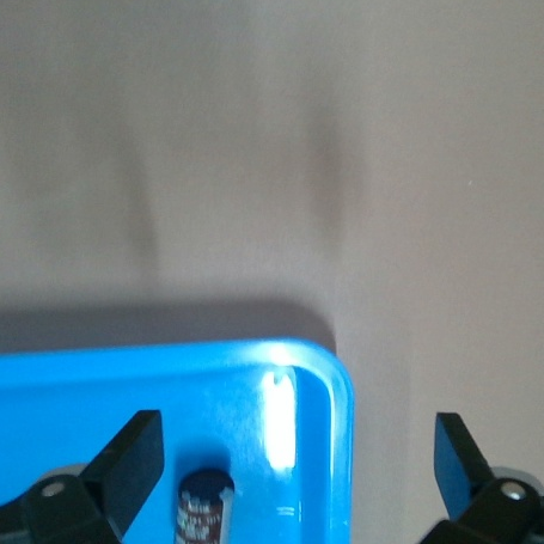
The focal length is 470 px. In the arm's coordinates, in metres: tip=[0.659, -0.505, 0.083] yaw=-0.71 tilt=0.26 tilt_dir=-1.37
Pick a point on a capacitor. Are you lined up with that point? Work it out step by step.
Capacitor: pixel (206, 490)
Spot straight below the gripper: (280, 363)
Offset right in the image ≈ -0.042 m
Offset up in the image ≈ -0.073 m
Image right, in the arm's axes = (cos(yaw), sin(yaw)) = (cos(-0.71), sin(-0.71)) = (0.758, -0.652)
Image up, in the arm's axes = (-sin(yaw), cos(yaw)) = (0.652, 0.758)
Move = offset right × image right + offset up × image up = -0.042 × (0.758, -0.652) + (-0.073) × (0.652, 0.758) = (-0.079, -0.028) m
New position = tip + move = (0.659, -0.505) + (-0.079, -0.028) = (0.580, -0.533) m
Length of the move = √((-0.079)² + (-0.028)²) = 0.084 m
Lined up (within 0.02 m)? 0.084 ≥ 0.02, so no
